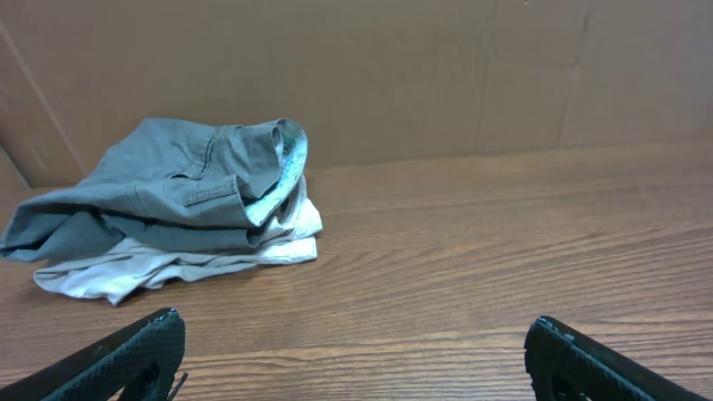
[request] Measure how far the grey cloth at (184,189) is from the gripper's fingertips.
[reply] The fingertips are 0.289 m from the grey cloth.
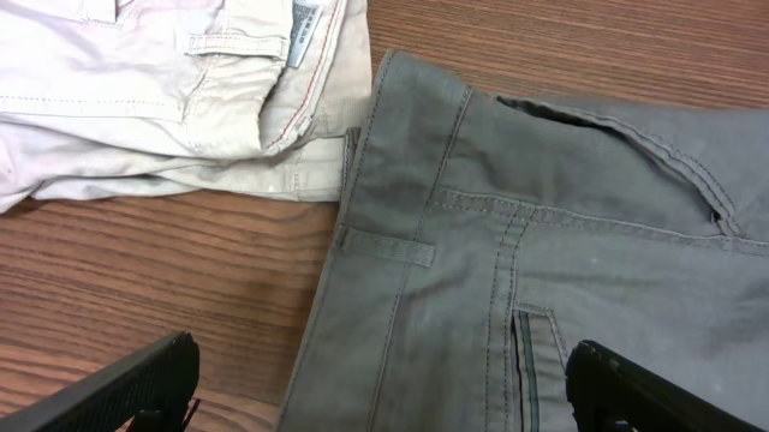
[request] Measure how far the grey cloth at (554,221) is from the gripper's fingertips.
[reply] The fingertips are 0.162 m from the grey cloth.
